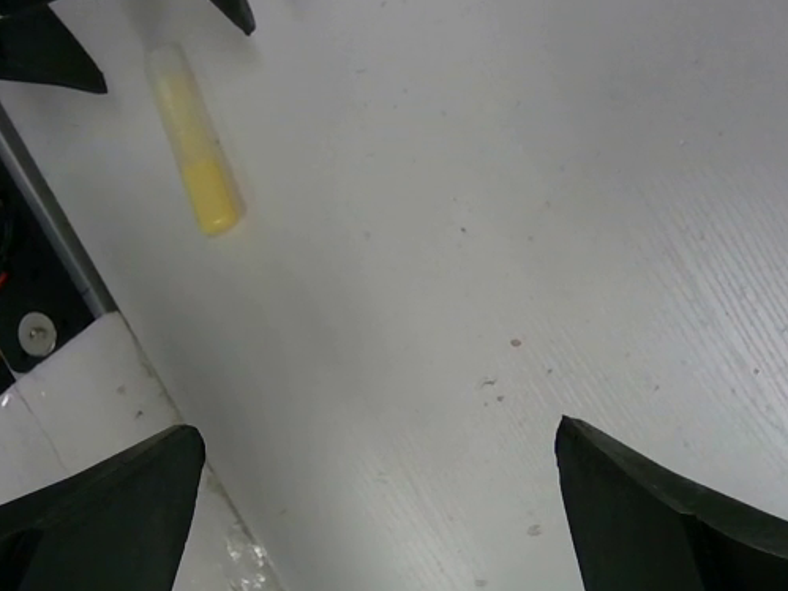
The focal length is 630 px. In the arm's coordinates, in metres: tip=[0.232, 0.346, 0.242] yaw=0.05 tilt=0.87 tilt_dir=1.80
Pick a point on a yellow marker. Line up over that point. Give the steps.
Yellow marker: pixel (177, 92)
Going straight down, the gripper lands at: (471, 382)
Error right in the picture: about -0.177 m
Error up in the picture: about 0.181 m
Picture right, in the arm's axes = (cos(yaw), sin(yaw)) = (cos(0.05), sin(0.05)) = (0.999, 0.050)
Picture up, in the arm's axes = (-sin(yaw), cos(yaw)) = (-0.050, 0.999)
Move = error right * picture right + error up * picture up = -0.177 * (0.999, 0.050) + 0.181 * (-0.050, 0.999) = (-0.186, 0.172) m
New position = tip + move = (0.232, 0.346) + (-0.186, 0.172) = (0.046, 0.518) m
Length of the move = sqrt((-0.186)^2 + 0.172^2) = 0.253 m
Lined up to begin with (within 0.02 m)? 0.253 >= 0.02, so no
